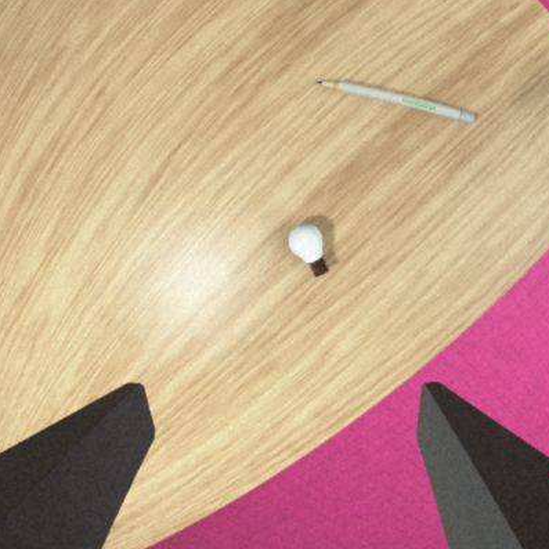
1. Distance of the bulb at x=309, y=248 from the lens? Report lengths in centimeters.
Approx. 28.0 centimetres.
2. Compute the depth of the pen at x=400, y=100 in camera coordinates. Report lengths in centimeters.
Approx. 25.7 centimetres.
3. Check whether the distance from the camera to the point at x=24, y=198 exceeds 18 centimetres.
Yes.
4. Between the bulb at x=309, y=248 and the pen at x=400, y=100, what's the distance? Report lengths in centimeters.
Approx. 13.8 centimetres.
